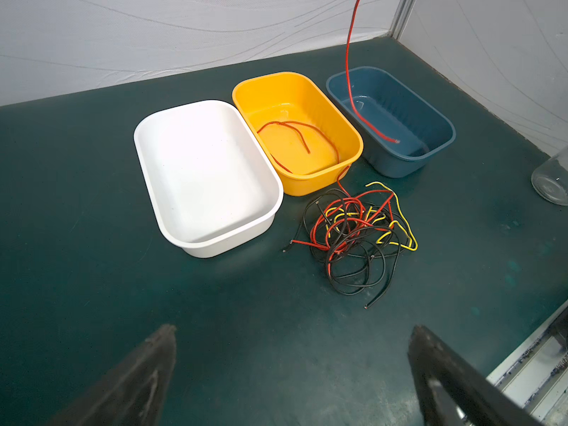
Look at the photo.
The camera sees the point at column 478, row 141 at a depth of 50.8 centimeters.
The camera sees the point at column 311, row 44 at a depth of 66.7 centimeters.
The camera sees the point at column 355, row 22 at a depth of 68.3 centimeters.
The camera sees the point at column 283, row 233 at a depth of 37.0 centimeters.
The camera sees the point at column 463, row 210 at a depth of 41.3 centimeters.
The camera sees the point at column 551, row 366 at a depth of 30.1 centimeters.
